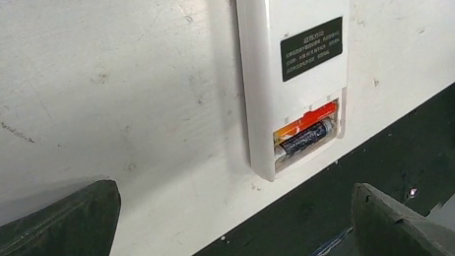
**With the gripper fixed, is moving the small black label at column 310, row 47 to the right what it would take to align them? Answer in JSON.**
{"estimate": false}

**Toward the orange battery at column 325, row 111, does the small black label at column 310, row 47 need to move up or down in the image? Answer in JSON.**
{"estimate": "down"}

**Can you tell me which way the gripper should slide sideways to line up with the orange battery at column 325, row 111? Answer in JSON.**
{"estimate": "right"}

